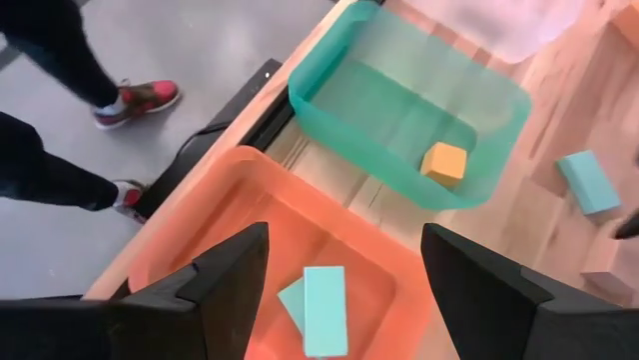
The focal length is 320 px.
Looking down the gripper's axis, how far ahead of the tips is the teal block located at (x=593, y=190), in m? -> The teal block located at (x=593, y=190): 0.197m.
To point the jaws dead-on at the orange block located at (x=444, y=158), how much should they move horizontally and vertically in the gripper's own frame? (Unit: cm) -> It's 10.0cm right and 2.3cm down.
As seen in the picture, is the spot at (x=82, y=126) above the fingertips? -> Yes.
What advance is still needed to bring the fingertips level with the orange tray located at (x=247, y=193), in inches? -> Roughly 7.1in.
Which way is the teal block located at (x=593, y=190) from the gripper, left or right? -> Hmm, right.
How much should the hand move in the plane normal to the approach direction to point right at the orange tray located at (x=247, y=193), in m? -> Shift 0.079m left and 0.055m down.
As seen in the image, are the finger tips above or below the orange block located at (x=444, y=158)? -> In the image, the finger tips are below the orange block located at (x=444, y=158).
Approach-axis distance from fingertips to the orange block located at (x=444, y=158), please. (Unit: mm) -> 186mm or so.
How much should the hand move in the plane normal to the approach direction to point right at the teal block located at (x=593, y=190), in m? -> You'd move 0.255m right and 0.058m down.
